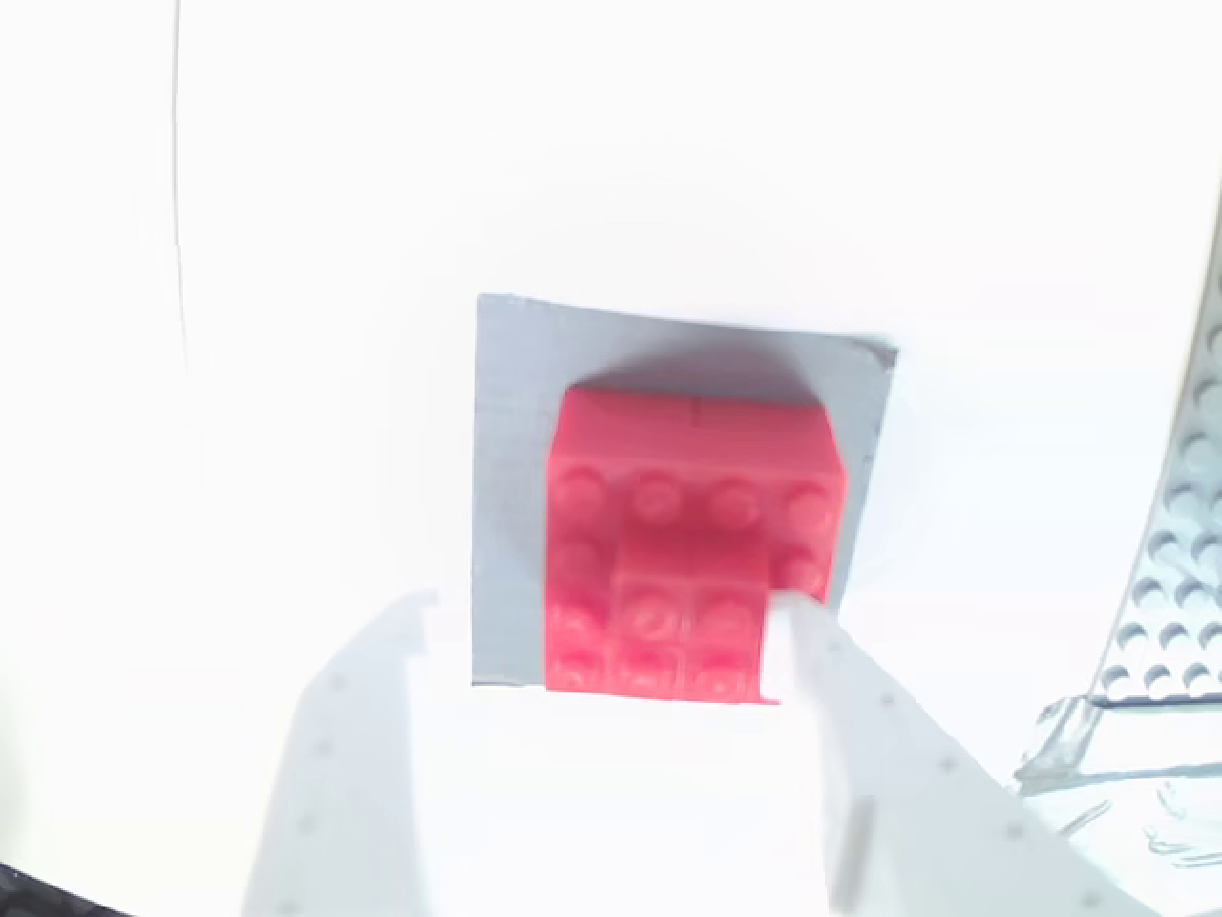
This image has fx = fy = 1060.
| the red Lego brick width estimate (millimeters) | 31 |
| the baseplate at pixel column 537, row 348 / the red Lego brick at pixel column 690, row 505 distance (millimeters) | 29 |
